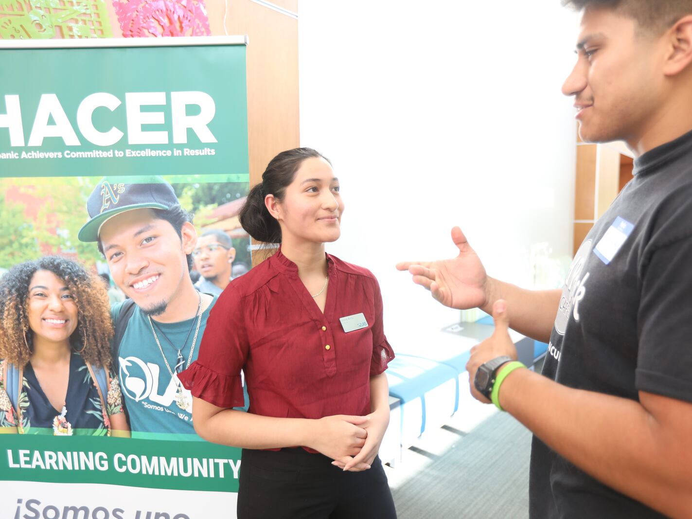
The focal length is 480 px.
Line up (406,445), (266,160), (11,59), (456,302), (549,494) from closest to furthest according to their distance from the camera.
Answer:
(549,494)
(456,302)
(11,59)
(266,160)
(406,445)

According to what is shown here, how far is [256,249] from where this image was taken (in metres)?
1.87

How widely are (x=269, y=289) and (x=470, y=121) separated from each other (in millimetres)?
3815

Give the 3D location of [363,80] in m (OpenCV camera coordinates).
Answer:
(0.13, -1.33, 3.53)

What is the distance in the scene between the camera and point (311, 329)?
1432mm

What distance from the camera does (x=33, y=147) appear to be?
177cm

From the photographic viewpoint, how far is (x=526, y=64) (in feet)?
18.4

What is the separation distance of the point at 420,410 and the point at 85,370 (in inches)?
83.8

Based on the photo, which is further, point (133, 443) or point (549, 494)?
point (133, 443)

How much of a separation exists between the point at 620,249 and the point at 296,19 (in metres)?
2.57

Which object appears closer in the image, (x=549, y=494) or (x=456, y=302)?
(x=549, y=494)

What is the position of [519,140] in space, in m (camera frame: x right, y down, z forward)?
(2.04, -1.40, 5.56)

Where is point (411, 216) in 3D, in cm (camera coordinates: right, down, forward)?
(56, -37, 409)

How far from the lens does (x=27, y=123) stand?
1.77 metres

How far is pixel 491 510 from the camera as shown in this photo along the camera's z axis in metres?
2.69

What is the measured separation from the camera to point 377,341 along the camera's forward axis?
1669mm

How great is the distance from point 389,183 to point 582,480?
311 cm

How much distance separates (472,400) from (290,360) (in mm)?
3110

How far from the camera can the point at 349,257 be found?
11.5 ft

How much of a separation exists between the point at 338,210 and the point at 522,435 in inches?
115

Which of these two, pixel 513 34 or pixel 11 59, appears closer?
pixel 11 59

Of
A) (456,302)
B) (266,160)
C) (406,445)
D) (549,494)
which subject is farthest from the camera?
(406,445)

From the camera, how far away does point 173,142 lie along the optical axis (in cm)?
179
